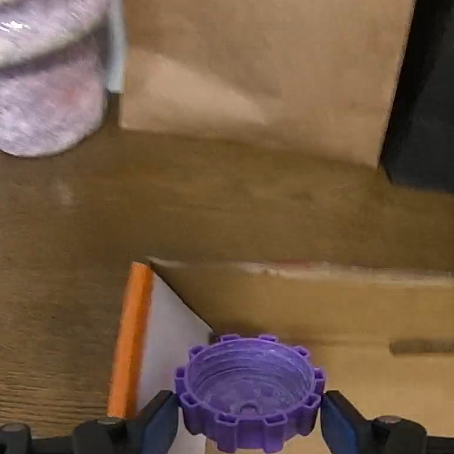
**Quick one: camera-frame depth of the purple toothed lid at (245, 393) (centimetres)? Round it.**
around 15 centimetres

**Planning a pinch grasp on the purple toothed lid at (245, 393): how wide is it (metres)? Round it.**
around 0.05 metres

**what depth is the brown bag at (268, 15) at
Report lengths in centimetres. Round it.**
around 25 centimetres

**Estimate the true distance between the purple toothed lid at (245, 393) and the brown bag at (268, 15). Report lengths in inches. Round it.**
around 10 inches

